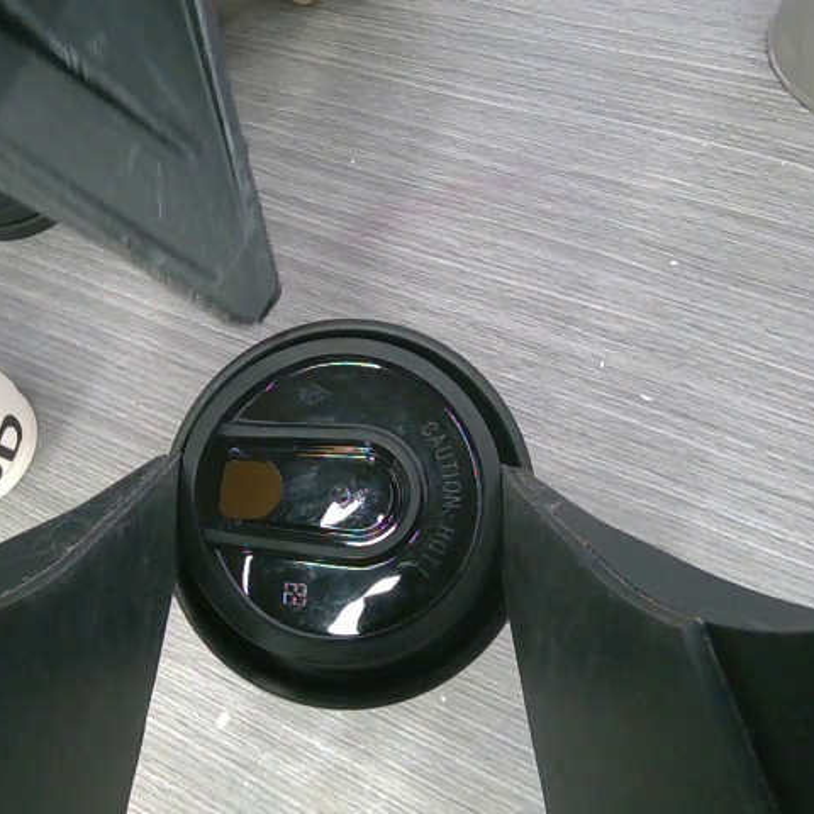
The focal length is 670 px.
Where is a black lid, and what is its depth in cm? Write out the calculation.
Pixel: (345, 450)
Opposite edges: (352, 323), (352, 706)
Span in the image = 706 - 323 = 383 px
Real span ≈ 8.3 cm
Distance = focal length × real span / span in the image = 670 × 8.3 / 383 = 14.5 cm
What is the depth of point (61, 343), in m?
0.311
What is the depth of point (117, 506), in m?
0.114
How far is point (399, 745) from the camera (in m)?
0.234
